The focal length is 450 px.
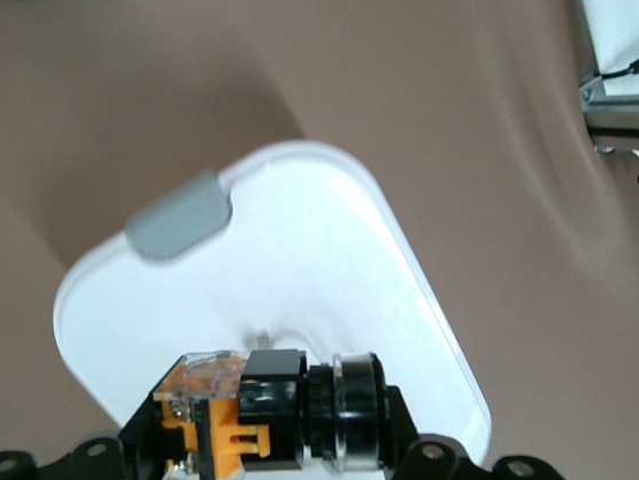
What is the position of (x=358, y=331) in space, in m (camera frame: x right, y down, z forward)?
(0.027, 0.065, 0.318)

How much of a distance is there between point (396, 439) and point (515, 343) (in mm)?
477

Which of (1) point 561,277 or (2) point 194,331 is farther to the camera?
(1) point 561,277

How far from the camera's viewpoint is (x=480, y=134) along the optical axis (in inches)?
18.05

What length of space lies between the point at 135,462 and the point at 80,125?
35.2 cm

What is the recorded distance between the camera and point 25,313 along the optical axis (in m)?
0.42

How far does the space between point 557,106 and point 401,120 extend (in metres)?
0.16

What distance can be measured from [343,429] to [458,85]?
0.40 metres

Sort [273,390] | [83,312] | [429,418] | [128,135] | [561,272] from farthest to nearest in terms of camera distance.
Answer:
[561,272] → [128,135] → [429,418] → [83,312] → [273,390]

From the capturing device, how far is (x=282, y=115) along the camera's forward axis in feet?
1.37

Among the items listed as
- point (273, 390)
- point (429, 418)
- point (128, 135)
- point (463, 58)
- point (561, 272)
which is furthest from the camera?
point (561, 272)

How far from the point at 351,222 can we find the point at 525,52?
0.29 metres

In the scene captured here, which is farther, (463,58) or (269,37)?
(463,58)

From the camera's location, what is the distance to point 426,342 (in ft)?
1.08

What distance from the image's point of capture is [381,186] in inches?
17.86

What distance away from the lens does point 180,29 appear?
0.38m

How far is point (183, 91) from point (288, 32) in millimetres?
107

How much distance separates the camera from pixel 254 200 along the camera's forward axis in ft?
0.91

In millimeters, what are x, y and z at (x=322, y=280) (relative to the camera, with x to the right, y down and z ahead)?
(2, 28, 300)

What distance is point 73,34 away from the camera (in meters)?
0.36

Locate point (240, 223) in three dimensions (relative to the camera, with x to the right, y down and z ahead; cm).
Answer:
(-4.9, -1.0, 27.8)

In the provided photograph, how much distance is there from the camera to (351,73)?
16.47 inches

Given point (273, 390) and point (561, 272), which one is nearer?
point (273, 390)
